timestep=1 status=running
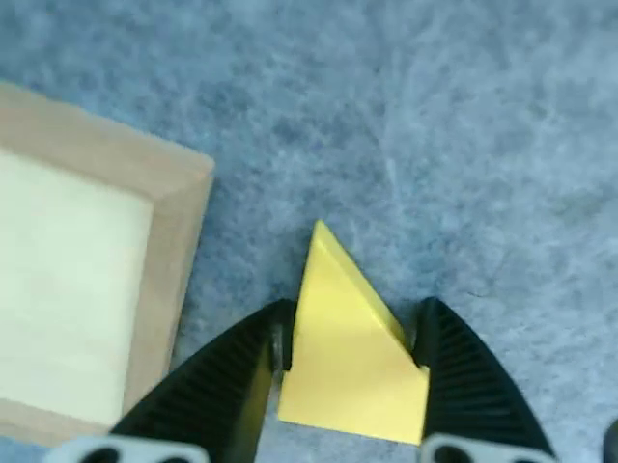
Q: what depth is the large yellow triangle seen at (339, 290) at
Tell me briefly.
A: Around 10.1 centimetres.
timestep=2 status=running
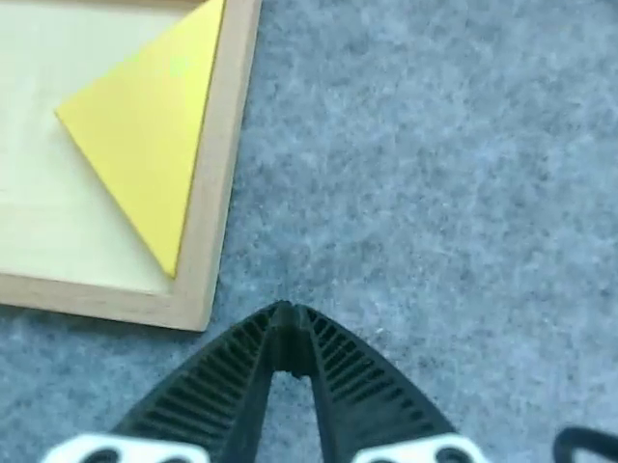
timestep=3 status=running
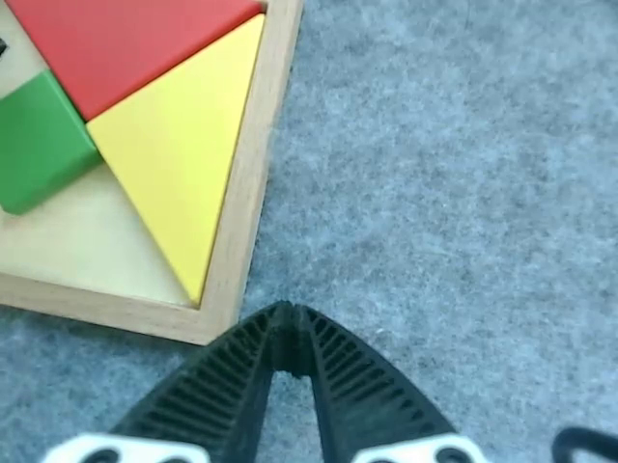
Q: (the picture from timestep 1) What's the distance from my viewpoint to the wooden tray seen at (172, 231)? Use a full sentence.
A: The camera is 9.5 centimetres from the wooden tray seen at (172, 231).
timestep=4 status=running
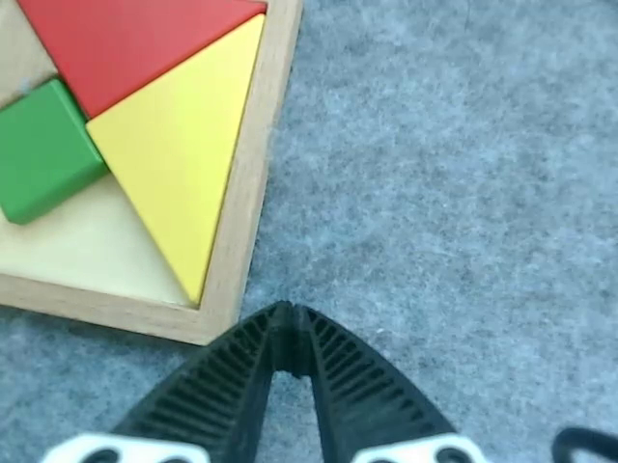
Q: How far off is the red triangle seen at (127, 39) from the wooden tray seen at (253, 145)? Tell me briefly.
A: 5.5 centimetres
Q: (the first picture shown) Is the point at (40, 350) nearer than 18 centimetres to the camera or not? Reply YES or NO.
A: YES
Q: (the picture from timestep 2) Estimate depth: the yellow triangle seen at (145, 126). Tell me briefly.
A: I'd estimate 13.3 centimetres.
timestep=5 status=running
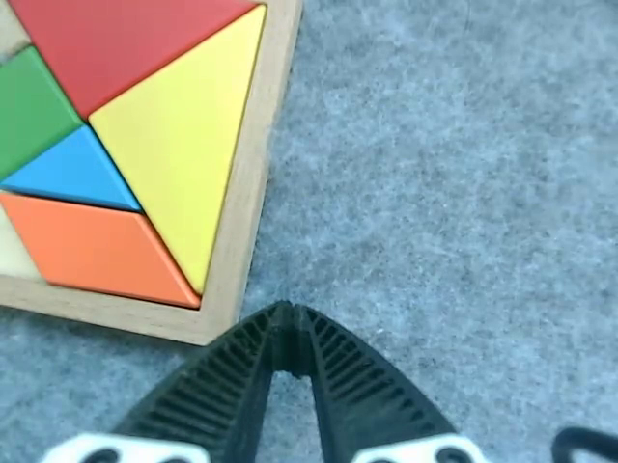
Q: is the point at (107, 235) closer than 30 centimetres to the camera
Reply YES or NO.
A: YES
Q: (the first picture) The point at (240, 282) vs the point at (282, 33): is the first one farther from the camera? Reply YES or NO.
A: YES
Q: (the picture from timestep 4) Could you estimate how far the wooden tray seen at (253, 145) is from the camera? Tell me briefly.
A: About 13.5 centimetres from the camera.
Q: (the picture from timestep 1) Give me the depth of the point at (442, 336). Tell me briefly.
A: That's 10.0 centimetres.
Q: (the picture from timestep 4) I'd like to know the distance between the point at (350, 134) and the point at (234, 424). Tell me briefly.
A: Somewhere around 9.5 centimetres.
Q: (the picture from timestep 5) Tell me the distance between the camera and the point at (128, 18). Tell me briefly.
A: The depth is 14.2 centimetres.
